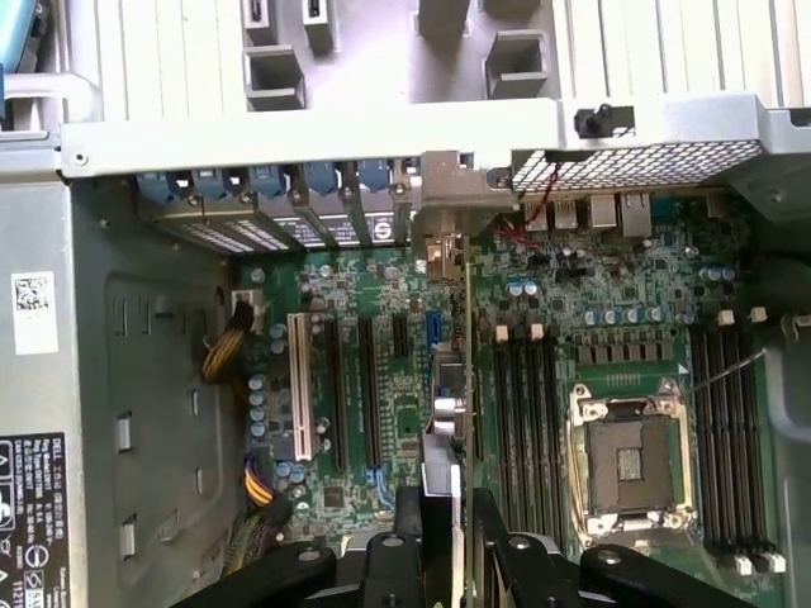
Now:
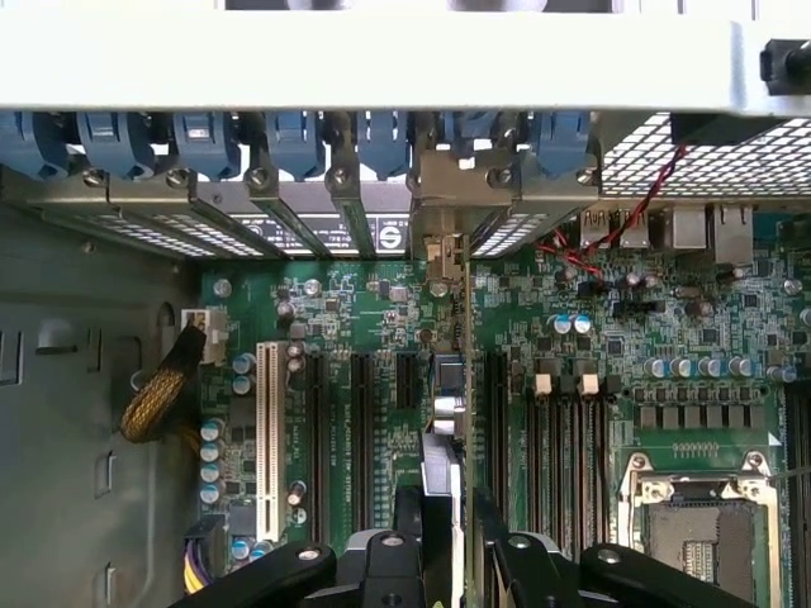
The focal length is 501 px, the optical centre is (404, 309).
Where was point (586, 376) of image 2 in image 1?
[533, 325]
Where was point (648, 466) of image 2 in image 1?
[587, 394]
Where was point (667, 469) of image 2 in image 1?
[602, 395]
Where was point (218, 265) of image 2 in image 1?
[253, 259]
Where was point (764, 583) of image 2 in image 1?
[679, 477]
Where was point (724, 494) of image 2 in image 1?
[645, 411]
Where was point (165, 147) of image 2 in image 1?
[237, 179]
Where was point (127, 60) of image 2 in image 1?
[237, 140]
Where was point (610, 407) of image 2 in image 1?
[556, 349]
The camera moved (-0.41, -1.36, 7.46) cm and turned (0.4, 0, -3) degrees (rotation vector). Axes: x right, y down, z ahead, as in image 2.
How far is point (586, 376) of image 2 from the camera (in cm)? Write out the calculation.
Same point in image 1: (533, 325)
Lens distortion: small
Corrected for the turn = (533, 325) rotated by (-0.4, 0, 3) degrees = (532, 335)
Shift in x = 532 - 586 = -54 px
Pixels from centre = 532 - 404 = 128 px
Depth = (focal length * move right - pixels from centre * move ahead) / shift = (501 * (-0.41) - 128 * 7.46) / (-54) = (-205.41 - 954.88) / (-54) = -1160.29 / (-54) = 21.5 cm
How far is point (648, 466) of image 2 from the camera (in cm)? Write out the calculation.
Same point in image 1: (587, 394)
Lens distortion: small
Corrected for the turn = (587, 394) rotated by (-0.4, 0, 3) degrees = (582, 407)
Shift in x = 582 - 648 = -66 px
Pixels from centre = 582 - 404 = 178 px
Depth = (focal length * move right - pixels from centre * move ahead) / shift = (501 * (-0.41) - 178 * 7.46) / (-66) = (-205.41 - 1327.88) / (-66) = -1533.29 / (-66) = 23.2 cm
